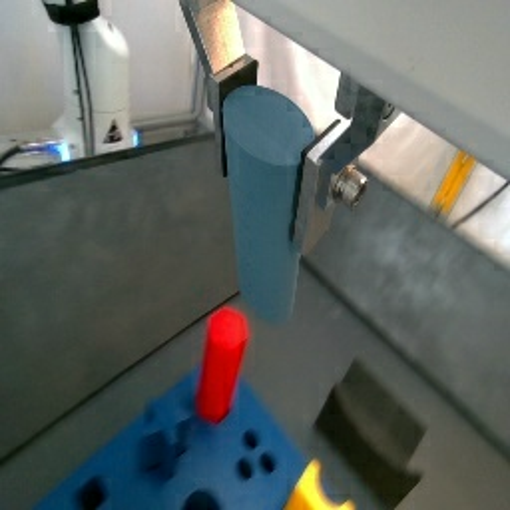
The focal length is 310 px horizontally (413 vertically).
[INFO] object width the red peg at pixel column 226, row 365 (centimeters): 3.9
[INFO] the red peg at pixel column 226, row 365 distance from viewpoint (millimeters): 312
